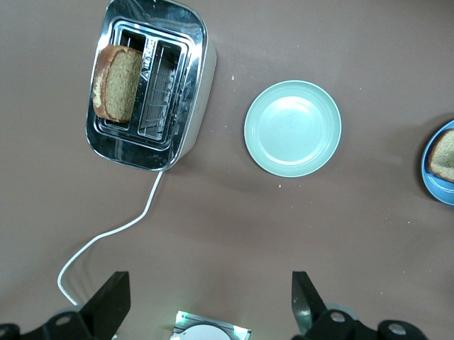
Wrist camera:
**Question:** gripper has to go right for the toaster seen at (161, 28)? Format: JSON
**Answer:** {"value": false}

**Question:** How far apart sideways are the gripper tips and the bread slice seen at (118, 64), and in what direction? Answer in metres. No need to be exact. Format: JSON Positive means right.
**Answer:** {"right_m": -0.14}

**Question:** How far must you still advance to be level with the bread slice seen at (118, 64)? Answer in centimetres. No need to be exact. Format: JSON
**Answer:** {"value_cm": 22}

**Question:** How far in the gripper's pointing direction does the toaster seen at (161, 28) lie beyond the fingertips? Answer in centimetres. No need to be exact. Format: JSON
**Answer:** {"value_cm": 23}

